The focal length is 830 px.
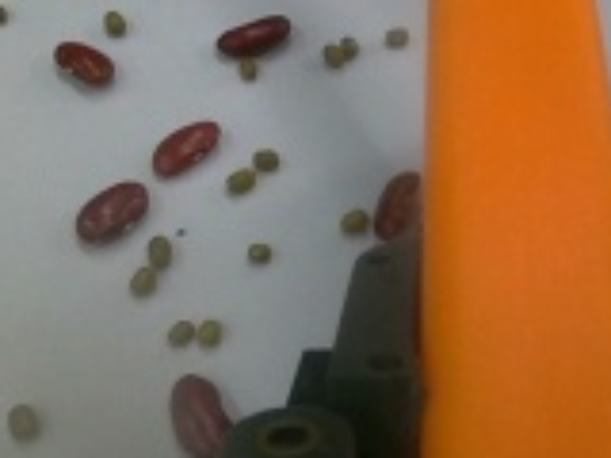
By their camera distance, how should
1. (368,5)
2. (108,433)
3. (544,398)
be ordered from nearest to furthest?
(544,398), (108,433), (368,5)

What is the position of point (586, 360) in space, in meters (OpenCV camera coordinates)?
(0.027, 0.013, 0.076)

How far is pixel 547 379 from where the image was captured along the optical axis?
0.076 metres

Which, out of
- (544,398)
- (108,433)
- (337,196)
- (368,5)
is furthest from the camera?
(368,5)

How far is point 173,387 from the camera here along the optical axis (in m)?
0.144

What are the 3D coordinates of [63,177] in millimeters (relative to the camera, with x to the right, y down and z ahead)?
(-46, -10, 172)

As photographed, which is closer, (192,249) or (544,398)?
(544,398)

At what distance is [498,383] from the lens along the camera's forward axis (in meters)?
0.077

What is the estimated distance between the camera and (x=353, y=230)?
16.4cm

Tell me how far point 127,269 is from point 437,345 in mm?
90

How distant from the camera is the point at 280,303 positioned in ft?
0.509

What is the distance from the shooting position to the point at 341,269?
0.159m

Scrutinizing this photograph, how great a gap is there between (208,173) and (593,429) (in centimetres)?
11.3

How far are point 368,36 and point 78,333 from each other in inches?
3.66

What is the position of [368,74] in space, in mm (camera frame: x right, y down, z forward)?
(15, -35, 187)

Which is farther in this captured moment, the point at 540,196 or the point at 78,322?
the point at 78,322

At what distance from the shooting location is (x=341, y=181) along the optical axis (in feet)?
0.560

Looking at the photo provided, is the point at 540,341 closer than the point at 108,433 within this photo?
Yes

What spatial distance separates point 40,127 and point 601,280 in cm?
13.1

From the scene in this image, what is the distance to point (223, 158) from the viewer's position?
174mm

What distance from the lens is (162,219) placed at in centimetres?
16.6

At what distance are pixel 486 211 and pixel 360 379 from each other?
0.070 feet

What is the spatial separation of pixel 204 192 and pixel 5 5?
0.069 m
